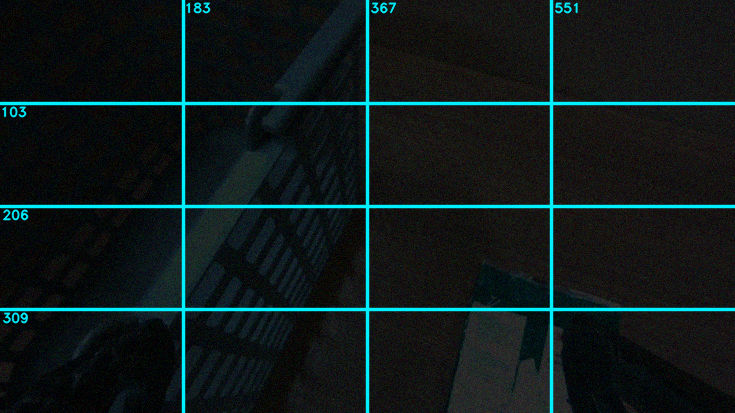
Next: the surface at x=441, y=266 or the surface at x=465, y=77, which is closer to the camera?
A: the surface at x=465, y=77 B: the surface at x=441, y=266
B
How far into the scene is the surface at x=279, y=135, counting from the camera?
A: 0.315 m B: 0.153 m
B
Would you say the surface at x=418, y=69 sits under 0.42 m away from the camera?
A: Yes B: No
B
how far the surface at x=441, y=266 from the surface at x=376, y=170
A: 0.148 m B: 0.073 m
A
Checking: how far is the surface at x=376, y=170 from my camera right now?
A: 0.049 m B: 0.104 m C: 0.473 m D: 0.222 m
C
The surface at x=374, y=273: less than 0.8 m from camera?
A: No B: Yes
B
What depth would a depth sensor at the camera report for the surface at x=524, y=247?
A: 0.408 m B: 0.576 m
A
